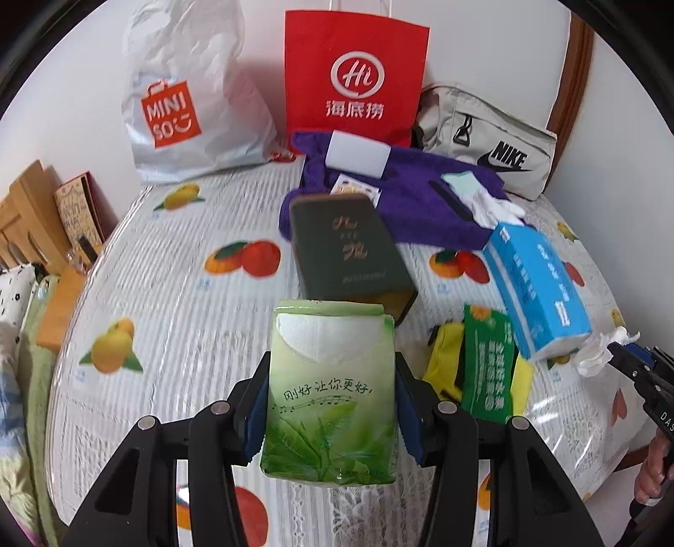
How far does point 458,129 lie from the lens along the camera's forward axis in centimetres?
36.4

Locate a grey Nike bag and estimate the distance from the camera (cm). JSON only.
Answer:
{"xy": [489, 143], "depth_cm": 35.9}

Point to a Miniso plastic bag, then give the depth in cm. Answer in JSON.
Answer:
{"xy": [190, 101], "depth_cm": 23.0}

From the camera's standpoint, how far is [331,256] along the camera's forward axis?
187mm

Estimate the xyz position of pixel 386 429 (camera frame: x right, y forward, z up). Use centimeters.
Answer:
(2.1, 8.8, -5.3)

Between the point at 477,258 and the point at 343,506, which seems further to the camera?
the point at 477,258

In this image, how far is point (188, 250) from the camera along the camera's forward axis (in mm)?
266

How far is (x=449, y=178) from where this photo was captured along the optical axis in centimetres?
38.5

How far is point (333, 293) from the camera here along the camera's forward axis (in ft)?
0.56

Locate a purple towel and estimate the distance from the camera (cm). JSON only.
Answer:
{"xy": [421, 198], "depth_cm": 34.8}

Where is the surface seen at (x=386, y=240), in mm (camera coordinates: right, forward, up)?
(43, 201, 41)

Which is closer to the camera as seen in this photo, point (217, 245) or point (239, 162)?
point (217, 245)

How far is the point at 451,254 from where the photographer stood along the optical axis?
29.0 centimetres

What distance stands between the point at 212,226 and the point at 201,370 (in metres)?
0.18

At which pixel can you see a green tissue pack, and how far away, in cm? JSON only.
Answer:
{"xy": [331, 400], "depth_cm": 9.1}

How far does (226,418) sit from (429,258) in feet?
0.88

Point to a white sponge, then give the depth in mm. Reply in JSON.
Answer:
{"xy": [358, 158], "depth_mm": 321}

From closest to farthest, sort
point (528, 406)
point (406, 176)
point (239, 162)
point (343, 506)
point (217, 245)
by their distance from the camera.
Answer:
1. point (343, 506)
2. point (528, 406)
3. point (217, 245)
4. point (239, 162)
5. point (406, 176)

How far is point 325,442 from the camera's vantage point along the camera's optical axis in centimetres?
8.5

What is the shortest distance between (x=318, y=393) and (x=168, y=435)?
0.06m

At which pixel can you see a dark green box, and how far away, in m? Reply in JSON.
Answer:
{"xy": [350, 257], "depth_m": 0.186}

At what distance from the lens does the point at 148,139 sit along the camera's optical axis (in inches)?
10.47

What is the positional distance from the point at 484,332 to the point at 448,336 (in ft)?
0.12
